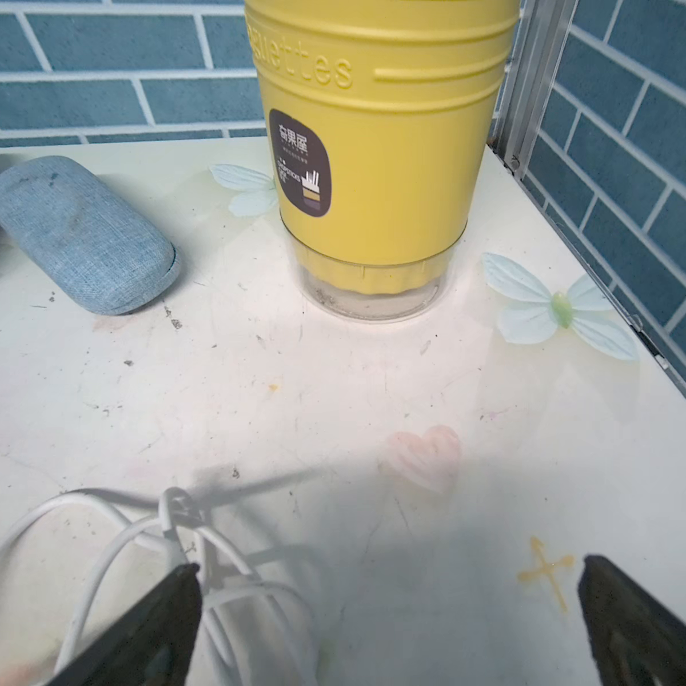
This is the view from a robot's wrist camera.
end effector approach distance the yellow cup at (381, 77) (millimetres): 94
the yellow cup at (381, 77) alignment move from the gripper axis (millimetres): 1 left, 108 up
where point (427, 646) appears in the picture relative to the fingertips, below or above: below
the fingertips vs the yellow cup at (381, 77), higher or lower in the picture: lower
